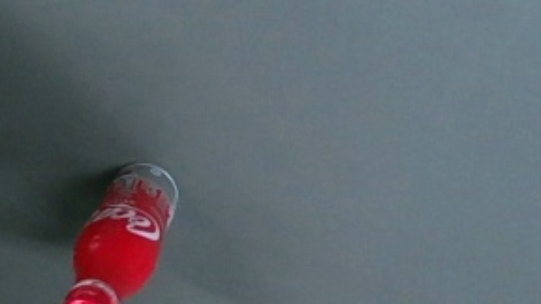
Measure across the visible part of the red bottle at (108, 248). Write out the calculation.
Real span ≈ 4.9 cm
Endpoints: (82, 235), (152, 270)
Span in pixels = √((152 − 82)² + (270 − 235)²) = 78 px
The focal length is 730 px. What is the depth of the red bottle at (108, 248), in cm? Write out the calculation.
Distance from the camera = focal length × real span / span in pixels = 730 × 4.9 / 78 = 45.9 cm
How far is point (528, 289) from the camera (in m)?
0.577
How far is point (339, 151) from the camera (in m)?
0.544
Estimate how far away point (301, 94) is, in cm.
53.0
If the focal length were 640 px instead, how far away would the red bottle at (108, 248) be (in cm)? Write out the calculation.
Distance from the camera = focal length × real span / span in pixels = 640 × 4.9 / 78 = 40.2 cm
